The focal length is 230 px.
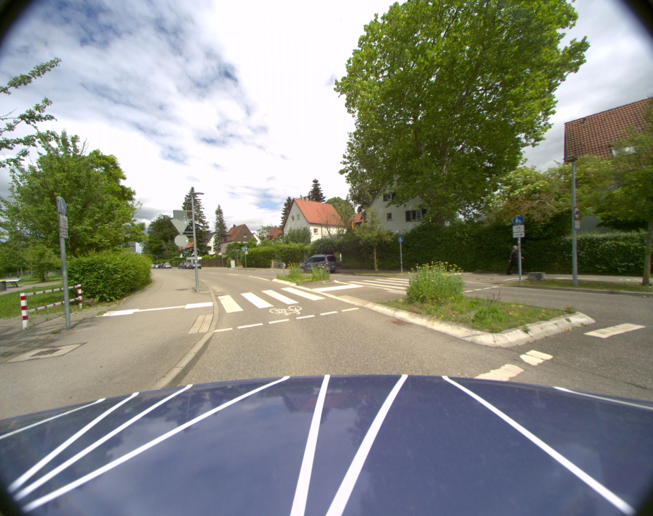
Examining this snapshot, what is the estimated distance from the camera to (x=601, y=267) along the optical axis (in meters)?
11.8

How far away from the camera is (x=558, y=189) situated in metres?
11.9

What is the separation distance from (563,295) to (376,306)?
7510 mm

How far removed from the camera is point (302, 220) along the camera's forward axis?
39.7 m

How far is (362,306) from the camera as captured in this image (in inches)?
308

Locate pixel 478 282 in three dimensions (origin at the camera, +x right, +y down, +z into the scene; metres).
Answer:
(8.28, 1.20, 12.58)

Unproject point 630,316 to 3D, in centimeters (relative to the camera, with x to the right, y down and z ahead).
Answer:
(765, 140, 580)

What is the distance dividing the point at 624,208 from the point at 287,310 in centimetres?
1299

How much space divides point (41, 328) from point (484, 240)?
20.5 metres

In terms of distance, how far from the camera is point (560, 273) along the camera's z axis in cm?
1299

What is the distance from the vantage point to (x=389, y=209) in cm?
2893

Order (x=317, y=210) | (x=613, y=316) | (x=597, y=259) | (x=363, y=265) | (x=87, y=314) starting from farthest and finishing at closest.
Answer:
(x=317, y=210) → (x=363, y=265) → (x=597, y=259) → (x=87, y=314) → (x=613, y=316)

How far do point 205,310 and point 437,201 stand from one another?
52.0ft

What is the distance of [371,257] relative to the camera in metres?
21.4

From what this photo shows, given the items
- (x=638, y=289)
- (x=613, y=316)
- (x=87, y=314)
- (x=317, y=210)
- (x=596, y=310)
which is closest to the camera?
(x=613, y=316)

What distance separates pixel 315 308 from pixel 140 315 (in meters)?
5.88

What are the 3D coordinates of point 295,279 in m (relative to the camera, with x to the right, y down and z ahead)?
(-2.08, 1.20, 14.85)

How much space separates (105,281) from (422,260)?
18.6 m

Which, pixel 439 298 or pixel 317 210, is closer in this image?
pixel 439 298

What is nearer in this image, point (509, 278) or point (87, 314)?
point (87, 314)

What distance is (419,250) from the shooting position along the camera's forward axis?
1816 cm

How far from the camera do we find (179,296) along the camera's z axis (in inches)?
438

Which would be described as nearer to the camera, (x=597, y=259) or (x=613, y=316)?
(x=613, y=316)
